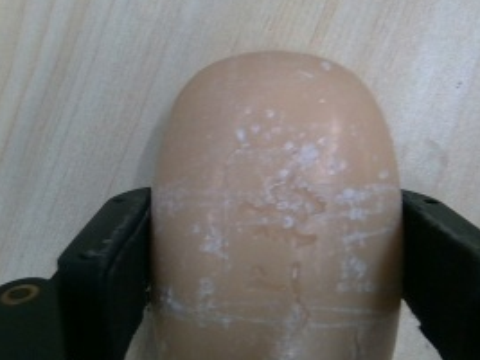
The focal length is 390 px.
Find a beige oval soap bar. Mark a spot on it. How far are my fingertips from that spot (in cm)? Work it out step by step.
Where the fingertips would meet: at (268, 216), depth ≈ 11.4 cm
Beige oval soap bar: at (277, 198), depth ≈ 7.2 cm
Forward = object depth − fingertip depth = 7.2 − 11.4 = -4.2 cm
Right of the fingertips ≈ -0.2 cm
Down from the fingertips ≈ -0.6 cm
Straight-line distance = √(forward² + right² + down²) = √((-4.2)² + (-0.2)² + (-0.6)²) = 4.2 cm
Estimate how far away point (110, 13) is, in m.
0.11
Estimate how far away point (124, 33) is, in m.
0.11
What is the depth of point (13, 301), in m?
0.06
